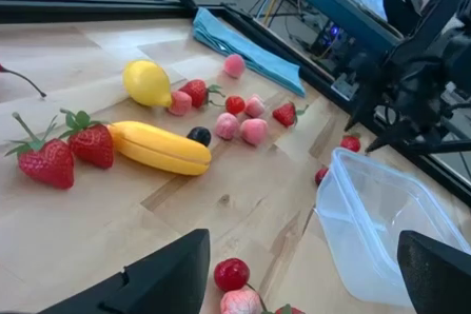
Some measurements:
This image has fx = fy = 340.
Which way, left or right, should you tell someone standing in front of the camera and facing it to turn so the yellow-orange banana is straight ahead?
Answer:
right
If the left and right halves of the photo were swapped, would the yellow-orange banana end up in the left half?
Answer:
no
